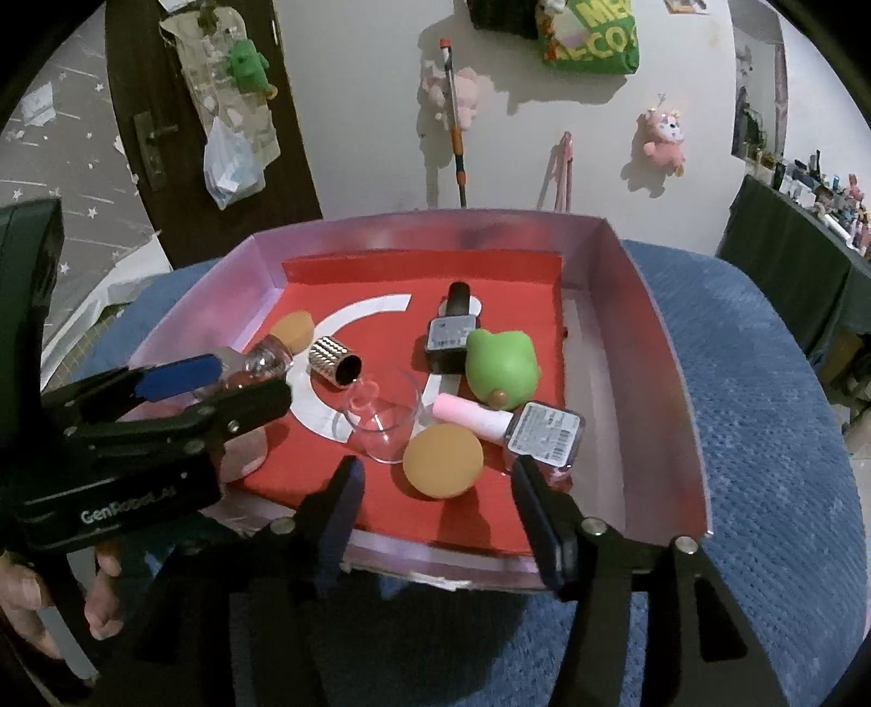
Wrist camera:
Could a parallel gripper set to 2 centimetres close around the green toy at (503, 371)? Nope
open gripper how much for the smooth tan rounded sponge at (442, 462)? Approximately 3.7 centimetres
